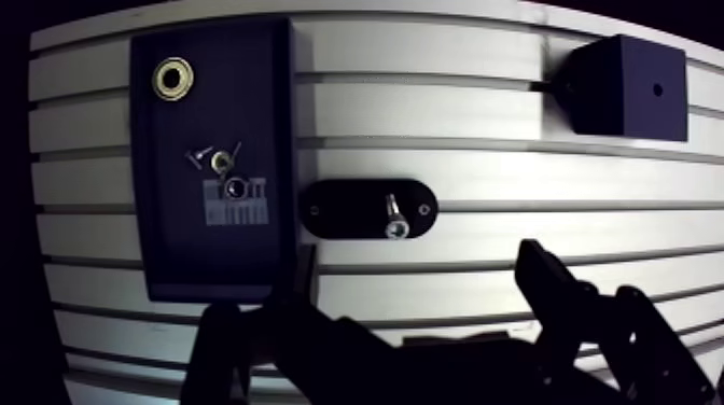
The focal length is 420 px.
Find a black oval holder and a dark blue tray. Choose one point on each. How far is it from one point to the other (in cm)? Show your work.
Black oval holder: pixel (334, 210), depth ≈ 30.6 cm
Dark blue tray: pixel (259, 129), depth ≈ 30.3 cm
Gap across the image ≈ 8.3 cm
Depth gap = 30.6 − 30.3 = 0.3 cm
Total distance = √(gap across the image² + depth gap²) = √(8.3² + 0.3²) = 8.3 cm
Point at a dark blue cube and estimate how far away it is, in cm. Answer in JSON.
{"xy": [620, 80], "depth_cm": 23.6}
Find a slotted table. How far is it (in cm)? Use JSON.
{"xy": [485, 140], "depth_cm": 31.7}
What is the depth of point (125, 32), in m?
0.30
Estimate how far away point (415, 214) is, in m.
0.31
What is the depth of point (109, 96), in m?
0.31
